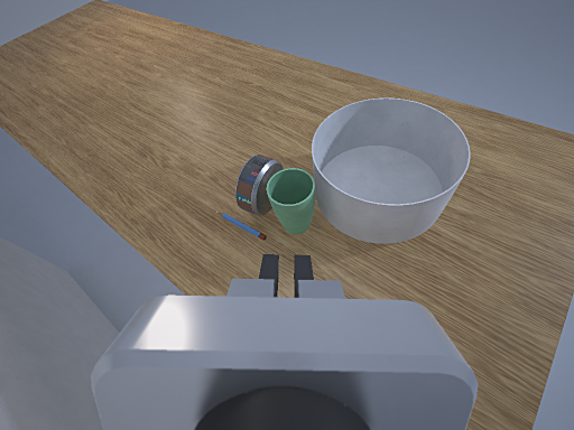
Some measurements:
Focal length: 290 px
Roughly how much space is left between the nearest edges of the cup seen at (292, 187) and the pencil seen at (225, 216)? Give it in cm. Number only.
2.8
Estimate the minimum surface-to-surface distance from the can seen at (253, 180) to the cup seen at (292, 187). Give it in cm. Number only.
1.5
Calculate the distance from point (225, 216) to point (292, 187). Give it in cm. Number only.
11.6
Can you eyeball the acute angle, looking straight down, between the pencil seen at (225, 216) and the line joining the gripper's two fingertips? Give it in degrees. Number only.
33
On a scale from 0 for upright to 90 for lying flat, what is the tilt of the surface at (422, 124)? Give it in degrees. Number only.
1
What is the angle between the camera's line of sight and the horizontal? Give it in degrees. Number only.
56
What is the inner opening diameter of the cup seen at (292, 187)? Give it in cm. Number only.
5.6
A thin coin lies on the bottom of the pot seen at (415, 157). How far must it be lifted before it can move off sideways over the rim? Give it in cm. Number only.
8.9
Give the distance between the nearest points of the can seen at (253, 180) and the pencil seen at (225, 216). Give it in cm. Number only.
2.0
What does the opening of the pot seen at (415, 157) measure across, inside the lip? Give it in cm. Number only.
18.8
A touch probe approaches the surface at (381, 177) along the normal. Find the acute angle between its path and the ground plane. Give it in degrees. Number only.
90
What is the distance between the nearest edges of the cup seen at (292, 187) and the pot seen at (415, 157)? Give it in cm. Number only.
0.9
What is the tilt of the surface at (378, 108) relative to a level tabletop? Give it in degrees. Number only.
90
